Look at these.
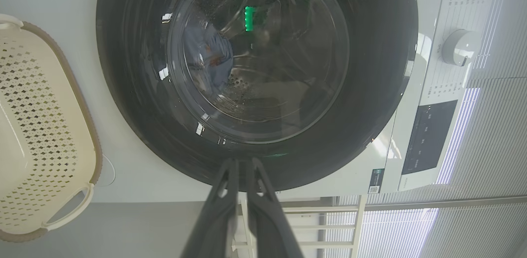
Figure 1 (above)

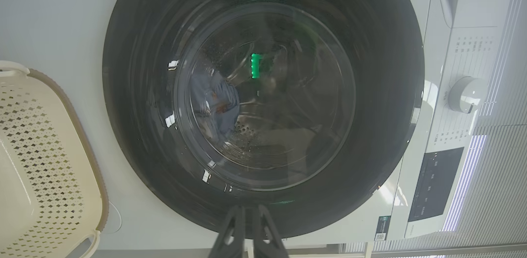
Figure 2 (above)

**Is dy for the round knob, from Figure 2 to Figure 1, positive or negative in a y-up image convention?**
Positive

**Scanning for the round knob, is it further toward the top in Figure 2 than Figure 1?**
No

